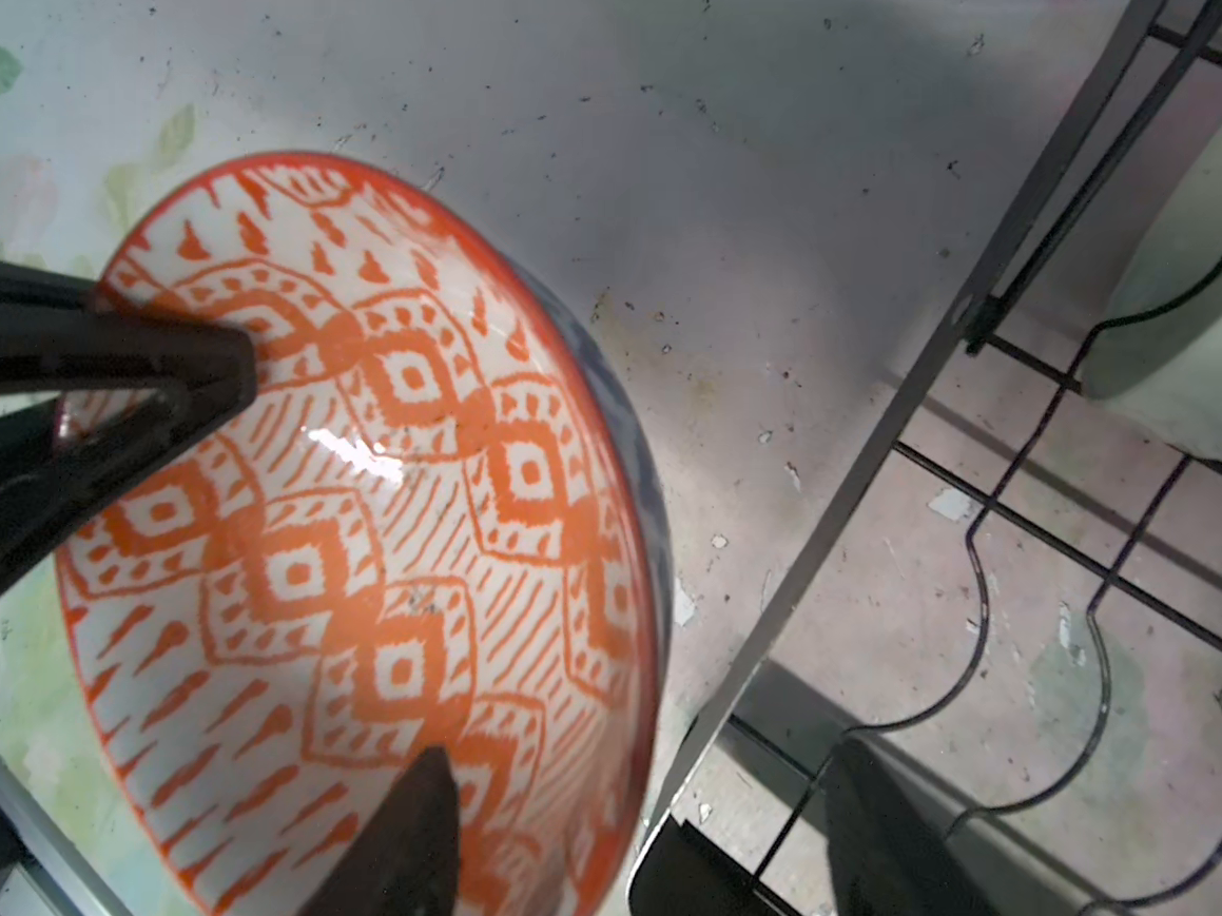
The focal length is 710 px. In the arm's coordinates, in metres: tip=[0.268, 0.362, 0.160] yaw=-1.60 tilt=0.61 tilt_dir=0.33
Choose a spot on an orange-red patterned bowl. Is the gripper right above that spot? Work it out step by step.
Orange-red patterned bowl: at (386, 578)
Going straight down, the gripper lands at: (735, 578)
Offset right in the image ≈ -0.064 m
Offset up in the image ≈ 0.014 m
Image right, in the arm's axes = (cos(yaw), sin(yaw)) = (cos(-1.60), sin(-1.60)) = (-0.029, -1.000)
Image up, in the arm's axes = (-sin(yaw), cos(yaw)) = (1.000, -0.029)
Move = offset right · image right + offset up · image up = -0.064 · (-0.029, -1.000) + 0.014 · (1.000, -0.029) = (0.016, 0.064) m
Target = tip + move = (0.268, 0.362) + (0.016, 0.064) = (0.284, 0.426) m
Distance to move = √(0.016² + 0.064²) = 0.066 m
Lined up (within 0.02 m)? 0.066 ≥ 0.02, so no
